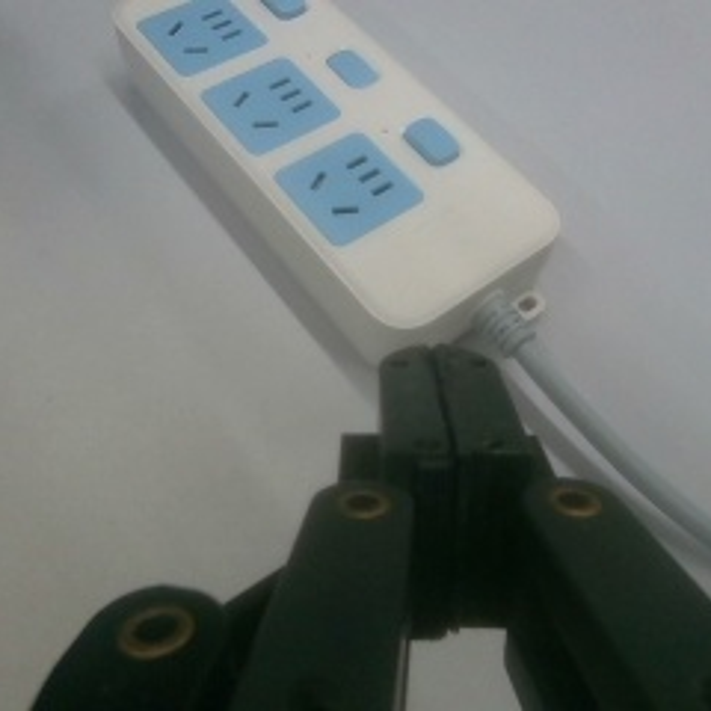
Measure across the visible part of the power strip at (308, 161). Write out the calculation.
Physical size ≈ 7.3 cm
Edge pixels: (247, 214), (409, 76)
Size in pixels = √((409 − 247)² + (214 − 76)²) = 213 px
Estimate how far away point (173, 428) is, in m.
0.19
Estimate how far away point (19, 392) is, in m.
0.19
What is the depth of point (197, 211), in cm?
22.1
